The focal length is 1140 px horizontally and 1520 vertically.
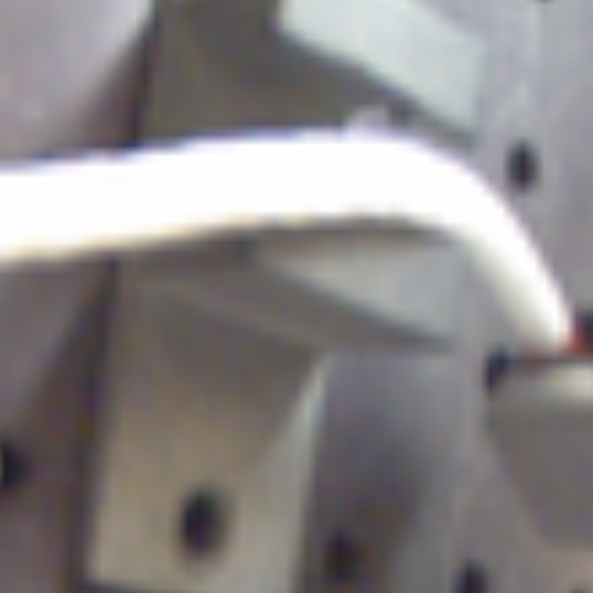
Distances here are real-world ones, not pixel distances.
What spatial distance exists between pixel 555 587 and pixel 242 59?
8.9cm

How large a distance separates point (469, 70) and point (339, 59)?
1.8 centimetres

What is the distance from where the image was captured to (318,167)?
0.347 feet

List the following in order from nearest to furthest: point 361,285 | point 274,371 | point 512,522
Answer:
point 361,285 < point 274,371 < point 512,522

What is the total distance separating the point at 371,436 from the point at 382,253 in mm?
39

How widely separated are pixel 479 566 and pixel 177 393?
0.190 ft

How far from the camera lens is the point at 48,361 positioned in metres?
0.130

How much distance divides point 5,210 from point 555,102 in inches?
4.41

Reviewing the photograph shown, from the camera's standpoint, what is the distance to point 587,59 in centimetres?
18.4

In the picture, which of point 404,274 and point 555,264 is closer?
point 404,274

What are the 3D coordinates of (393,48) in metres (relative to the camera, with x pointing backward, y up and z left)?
(-0.124, 0.021, -0.011)

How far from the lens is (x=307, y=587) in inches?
5.89

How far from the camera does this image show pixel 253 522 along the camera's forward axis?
0.462ft

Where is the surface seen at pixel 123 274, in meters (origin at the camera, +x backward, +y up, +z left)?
(-0.133, 0.002, 0.020)

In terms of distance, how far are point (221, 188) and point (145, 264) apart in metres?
0.031

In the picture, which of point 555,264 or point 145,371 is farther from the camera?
point 555,264

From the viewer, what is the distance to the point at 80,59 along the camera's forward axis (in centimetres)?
13.2

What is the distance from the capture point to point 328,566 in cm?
16.2

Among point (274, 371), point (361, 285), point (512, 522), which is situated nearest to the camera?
point (361, 285)

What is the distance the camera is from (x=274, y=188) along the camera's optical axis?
0.103 m

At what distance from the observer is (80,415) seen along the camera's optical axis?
13.2cm

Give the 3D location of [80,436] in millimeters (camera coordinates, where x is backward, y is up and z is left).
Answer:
(-132, -12, 25)
